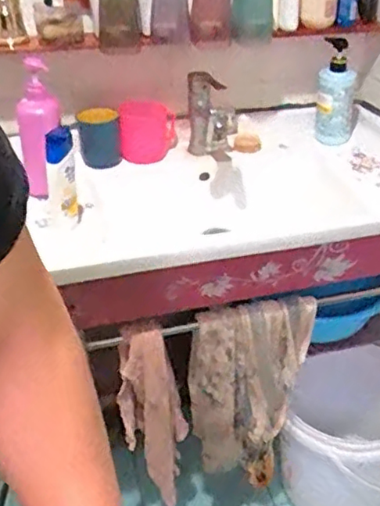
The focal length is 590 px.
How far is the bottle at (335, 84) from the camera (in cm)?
123.4
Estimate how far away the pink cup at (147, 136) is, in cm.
117.4
